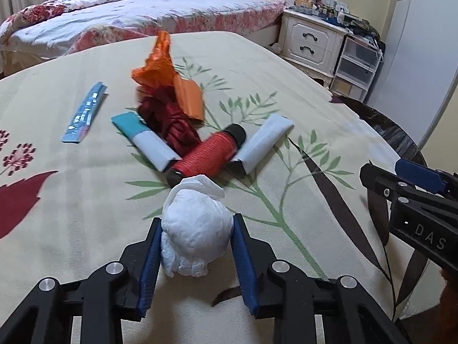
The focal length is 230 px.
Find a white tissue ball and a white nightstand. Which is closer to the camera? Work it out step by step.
White tissue ball: pixel (196, 223), depth ~ 9.8 cm
White nightstand: pixel (311, 43), depth ~ 148.3 cm
Comparison: 9.8 < 148.3
Answer: white tissue ball
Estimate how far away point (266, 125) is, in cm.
19.8
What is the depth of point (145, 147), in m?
0.172
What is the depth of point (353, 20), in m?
1.245
